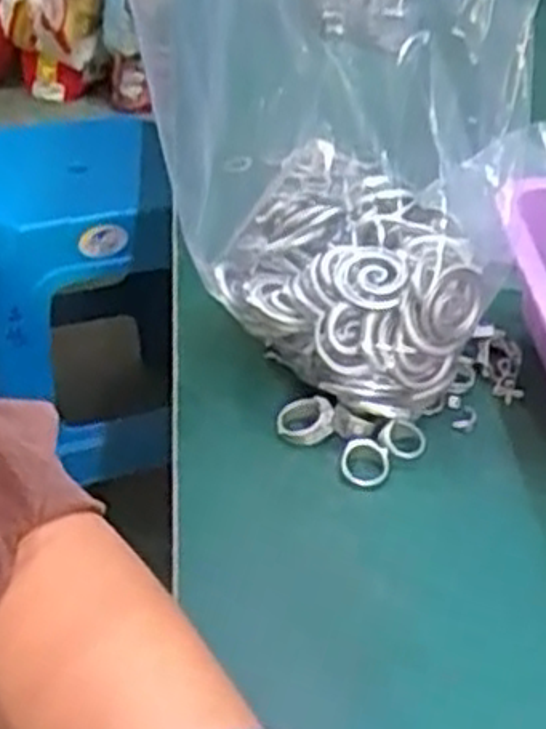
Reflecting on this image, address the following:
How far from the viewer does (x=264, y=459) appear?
50.2cm

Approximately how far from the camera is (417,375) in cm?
50.0

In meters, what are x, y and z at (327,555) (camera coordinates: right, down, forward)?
(0.024, 0.085, 0.442)

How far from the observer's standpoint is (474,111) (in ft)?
1.597

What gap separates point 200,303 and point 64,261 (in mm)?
704

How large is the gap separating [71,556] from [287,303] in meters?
0.237

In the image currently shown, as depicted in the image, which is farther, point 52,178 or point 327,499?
point 52,178

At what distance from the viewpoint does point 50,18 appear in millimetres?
2508

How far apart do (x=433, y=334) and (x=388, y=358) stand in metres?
0.025

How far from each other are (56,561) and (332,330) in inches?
8.90

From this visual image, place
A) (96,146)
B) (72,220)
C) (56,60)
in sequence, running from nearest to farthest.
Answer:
(72,220) < (96,146) < (56,60)

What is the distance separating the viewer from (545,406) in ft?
1.767

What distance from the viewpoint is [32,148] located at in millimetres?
1402

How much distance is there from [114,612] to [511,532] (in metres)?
0.223

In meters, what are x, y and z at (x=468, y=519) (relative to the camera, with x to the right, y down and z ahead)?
(0.092, 0.073, 0.466)

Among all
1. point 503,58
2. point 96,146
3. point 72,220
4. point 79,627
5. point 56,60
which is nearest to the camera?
point 79,627

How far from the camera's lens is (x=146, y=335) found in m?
1.664

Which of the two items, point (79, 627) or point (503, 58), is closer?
point (79, 627)

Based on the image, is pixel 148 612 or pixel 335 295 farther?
pixel 335 295

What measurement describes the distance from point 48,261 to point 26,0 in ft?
4.876

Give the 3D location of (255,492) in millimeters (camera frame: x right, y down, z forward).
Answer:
(-8, 61, 476)

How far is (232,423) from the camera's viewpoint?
0.523 metres

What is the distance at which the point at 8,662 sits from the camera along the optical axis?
0.292 m
